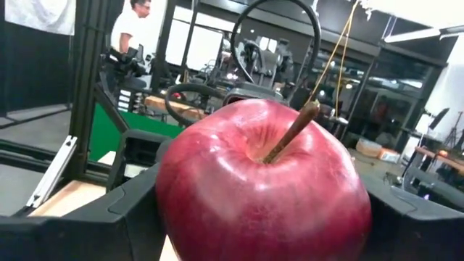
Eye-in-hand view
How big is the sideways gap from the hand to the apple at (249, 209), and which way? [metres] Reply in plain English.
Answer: It comes to 0.006 m to the left.
